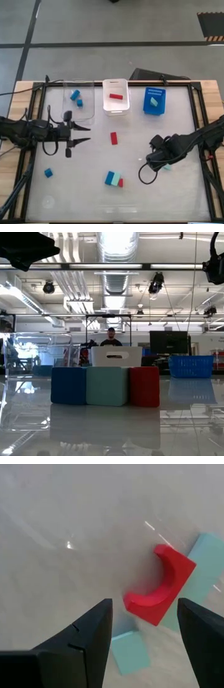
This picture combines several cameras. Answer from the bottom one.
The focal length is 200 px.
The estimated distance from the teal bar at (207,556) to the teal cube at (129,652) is 11 cm.
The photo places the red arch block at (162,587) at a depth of 18 cm.
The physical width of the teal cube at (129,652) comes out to 3 cm.
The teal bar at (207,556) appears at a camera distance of 19 cm.
